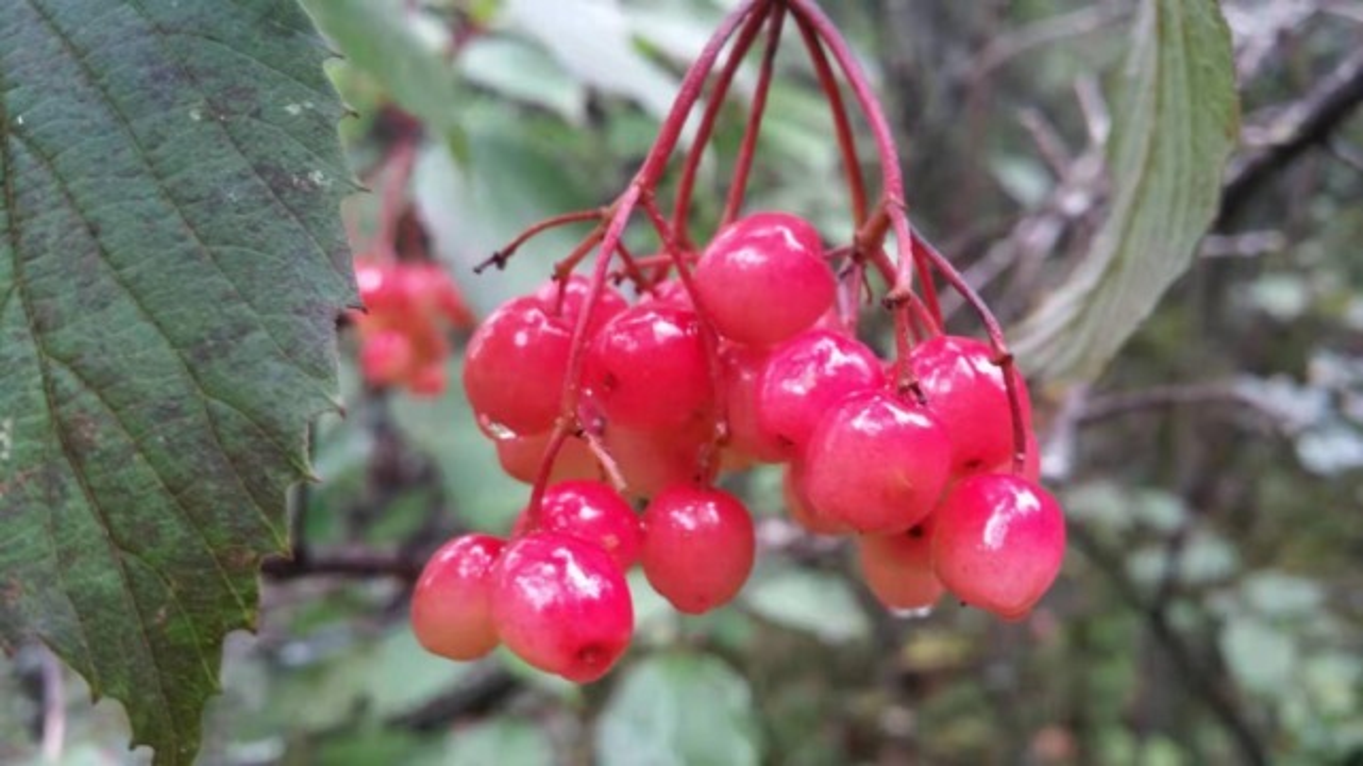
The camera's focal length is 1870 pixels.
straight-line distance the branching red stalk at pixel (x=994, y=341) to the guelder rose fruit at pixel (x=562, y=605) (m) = 0.03
